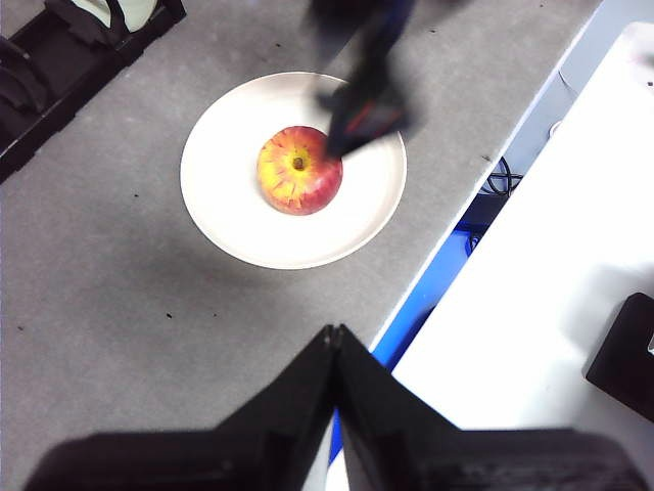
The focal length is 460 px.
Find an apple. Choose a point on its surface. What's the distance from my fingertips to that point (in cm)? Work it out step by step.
Where the fingertips would meet: at (338, 357), depth ≈ 12.3 cm
Apple: at (298, 178), depth ≈ 38.9 cm
Ahead = object depth - fingertip depth = 38.9 - 12.3 = 26.6 cm
Right of the fingertips ≈ -3.1 cm
Down from the fingertips ≈ -8.6 cm
Straight-line distance = √(ahead² + right² + down²) = √(26.6² + (-3.1)² + (-8.6)²) = 28.1 cm
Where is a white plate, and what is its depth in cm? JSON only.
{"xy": [228, 207], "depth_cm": 41.4}
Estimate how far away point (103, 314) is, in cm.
39.3
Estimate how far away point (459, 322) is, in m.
0.371
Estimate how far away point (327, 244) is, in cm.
40.1
